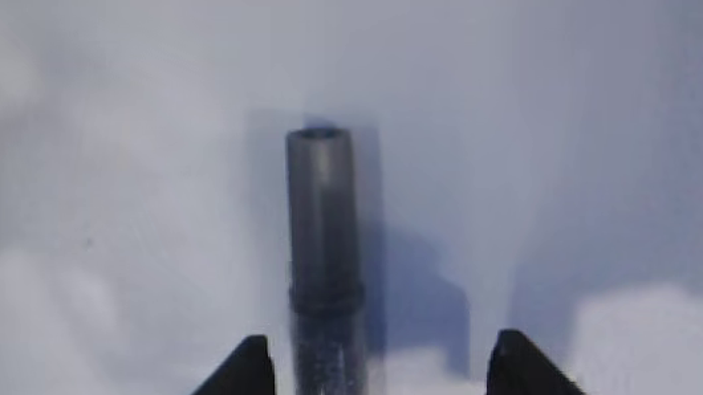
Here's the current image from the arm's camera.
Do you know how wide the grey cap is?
0.011 m
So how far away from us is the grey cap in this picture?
0.112 m
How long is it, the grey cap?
0.033 m
